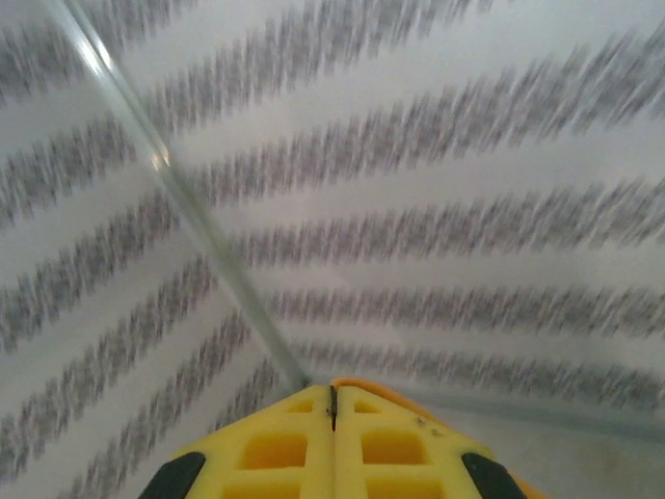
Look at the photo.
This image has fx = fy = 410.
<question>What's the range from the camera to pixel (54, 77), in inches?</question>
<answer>22.5</answer>
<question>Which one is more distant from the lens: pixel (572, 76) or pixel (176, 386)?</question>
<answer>pixel (176, 386)</answer>
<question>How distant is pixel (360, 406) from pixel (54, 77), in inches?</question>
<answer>27.2</answer>
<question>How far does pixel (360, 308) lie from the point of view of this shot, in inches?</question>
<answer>27.7</answer>
